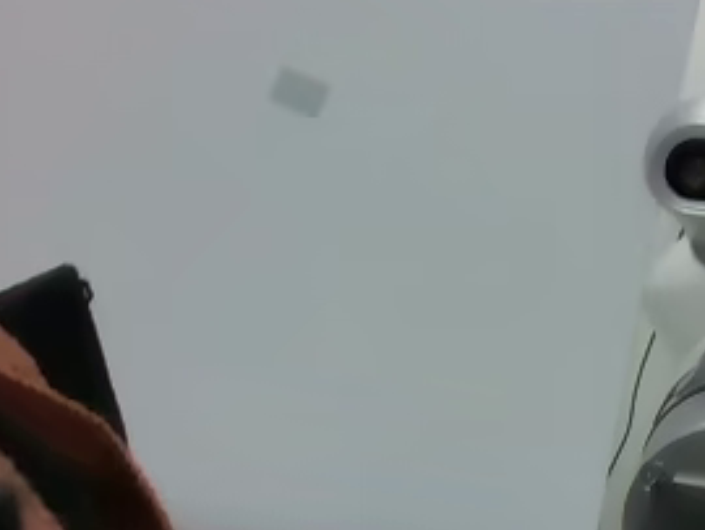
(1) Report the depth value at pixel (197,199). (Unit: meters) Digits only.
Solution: 0.909
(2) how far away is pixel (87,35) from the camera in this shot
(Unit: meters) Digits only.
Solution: 0.915
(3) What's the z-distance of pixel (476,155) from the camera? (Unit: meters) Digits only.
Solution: 0.870
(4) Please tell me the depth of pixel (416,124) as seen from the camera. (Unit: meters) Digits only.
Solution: 0.876
